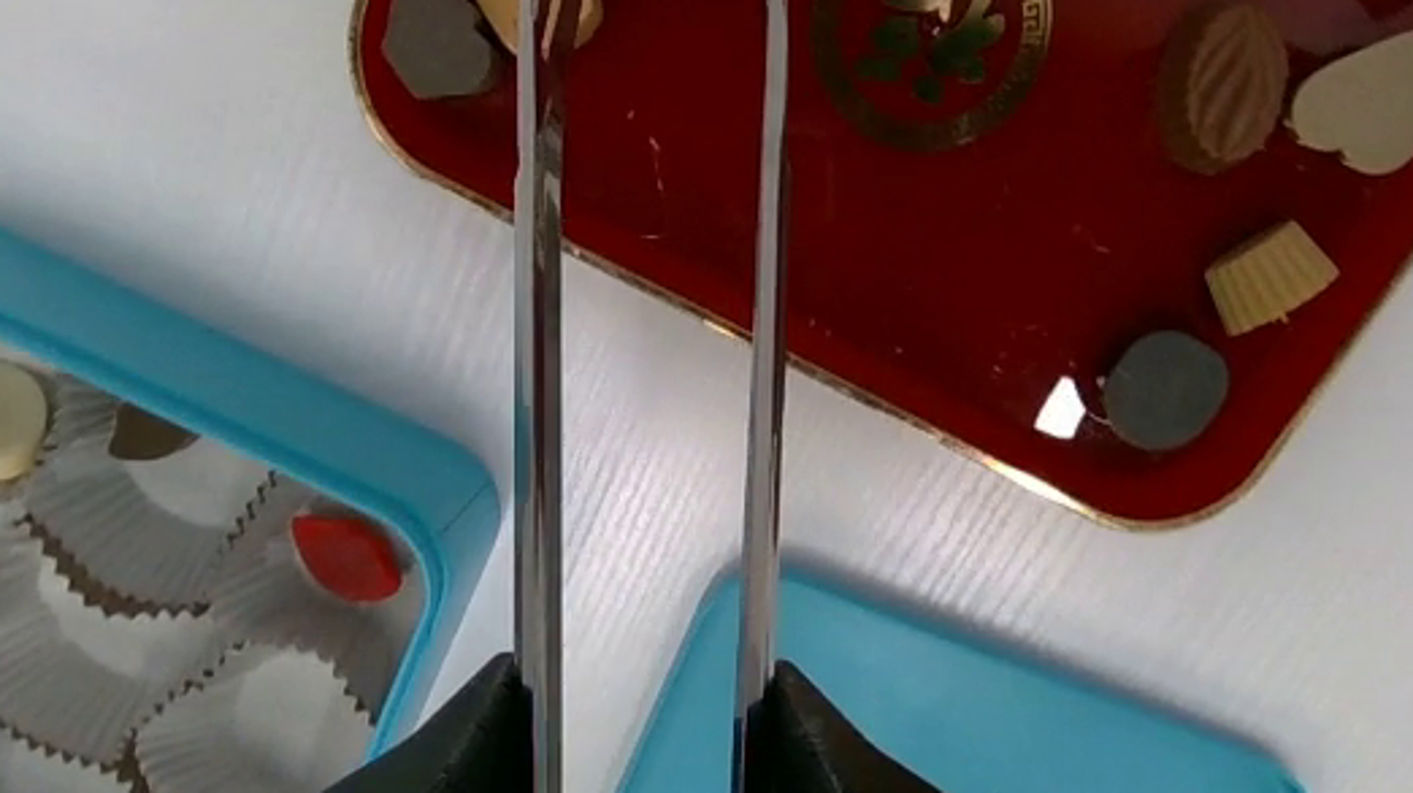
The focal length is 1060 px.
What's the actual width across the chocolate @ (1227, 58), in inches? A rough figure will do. Around 1in across.
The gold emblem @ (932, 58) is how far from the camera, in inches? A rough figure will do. The gold emblem @ (932, 58) sits about 10in away.
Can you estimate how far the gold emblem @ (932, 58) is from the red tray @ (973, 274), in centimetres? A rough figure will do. approx 5cm
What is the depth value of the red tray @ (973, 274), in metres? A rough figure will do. Looks like 0.26m.
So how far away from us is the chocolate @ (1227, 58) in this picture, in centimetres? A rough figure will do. Maybe 23cm.
